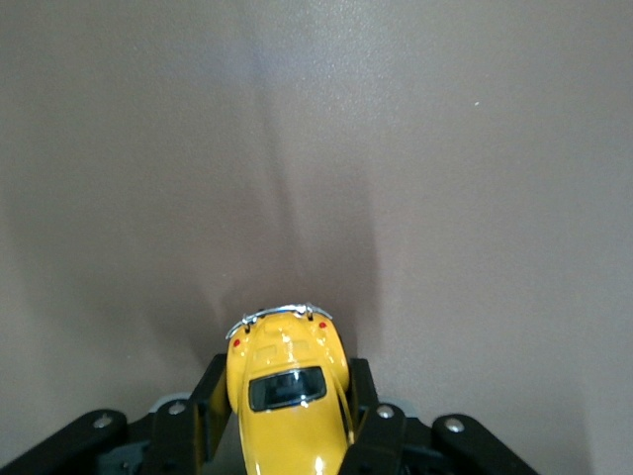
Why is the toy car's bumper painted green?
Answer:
The bumper isn't green; it's a shiny silver colour.
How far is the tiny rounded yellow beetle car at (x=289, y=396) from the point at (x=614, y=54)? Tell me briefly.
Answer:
~18.8 centimetres
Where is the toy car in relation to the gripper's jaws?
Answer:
Between the two jaws
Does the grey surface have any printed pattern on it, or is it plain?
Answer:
It is plain, with a faint sheen and some soft shadows across it.
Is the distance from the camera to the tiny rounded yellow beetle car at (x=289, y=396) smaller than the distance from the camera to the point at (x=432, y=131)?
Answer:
yes
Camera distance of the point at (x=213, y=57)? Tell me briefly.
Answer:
About 14.9 centimetres.
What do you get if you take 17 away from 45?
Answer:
28
